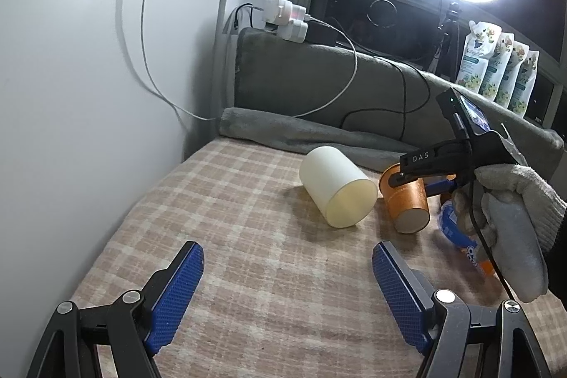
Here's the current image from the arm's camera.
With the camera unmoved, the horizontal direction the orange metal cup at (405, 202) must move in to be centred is left.
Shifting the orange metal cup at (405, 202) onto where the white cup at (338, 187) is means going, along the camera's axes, 9.6 centimeters left, 2.1 centimeters up and 2.7 centimeters back.
